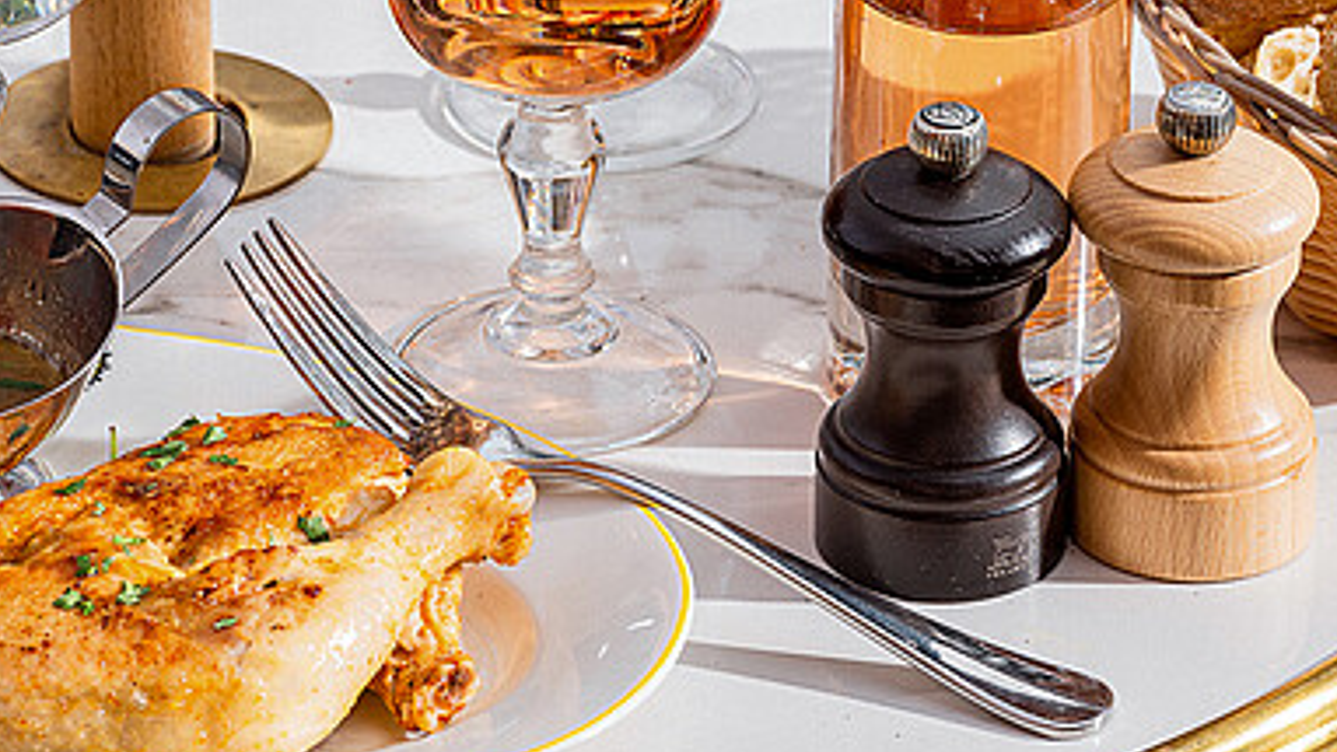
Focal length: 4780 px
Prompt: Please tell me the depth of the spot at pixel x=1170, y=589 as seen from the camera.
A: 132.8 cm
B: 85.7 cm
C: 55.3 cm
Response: B

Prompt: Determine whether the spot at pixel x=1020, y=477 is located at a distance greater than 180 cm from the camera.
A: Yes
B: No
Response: B

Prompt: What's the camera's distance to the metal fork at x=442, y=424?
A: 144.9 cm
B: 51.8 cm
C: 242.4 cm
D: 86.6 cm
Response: D

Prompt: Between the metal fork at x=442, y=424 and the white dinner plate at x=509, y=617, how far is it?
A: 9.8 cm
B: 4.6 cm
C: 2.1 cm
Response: B

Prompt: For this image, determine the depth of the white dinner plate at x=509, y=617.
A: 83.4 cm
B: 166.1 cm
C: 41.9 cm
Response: A

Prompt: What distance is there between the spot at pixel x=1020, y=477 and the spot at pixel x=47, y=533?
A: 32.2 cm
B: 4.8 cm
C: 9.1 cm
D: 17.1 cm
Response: D

